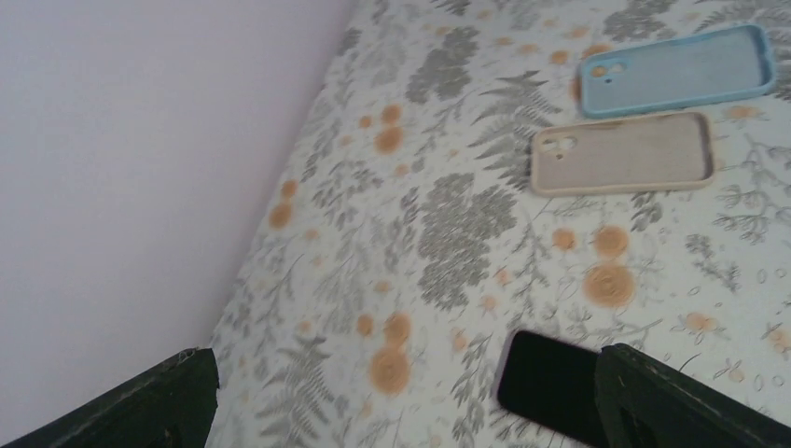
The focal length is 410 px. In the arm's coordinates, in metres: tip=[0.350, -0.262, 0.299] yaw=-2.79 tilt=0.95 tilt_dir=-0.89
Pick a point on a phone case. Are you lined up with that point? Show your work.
Phone case: at (646, 153)
Spot straight below the gripper: (552, 401)
Gap right in the image ≈ 0.118 m
Gap up in the image ≈ 0.208 m
Image right, in the arm's axes = (cos(yaw), sin(yaw)) = (cos(-2.79), sin(-2.79)) = (-0.939, -0.344)
Image up, in the arm's axes = (-sin(yaw), cos(yaw)) = (0.344, -0.939)
Move = gap right × image right + gap up × image up = 0.118 × (-0.939, -0.344) + 0.208 × (0.344, -0.939) = (-0.039, -0.236) m
Target = tip + move = (0.350, -0.262) + (-0.039, -0.236) = (0.311, -0.498) m
Distance to move = √((-0.039)² + (-0.236)²) = 0.239 m
Lined up (within 0.02 m)? 0.239 ≥ 0.02, so no
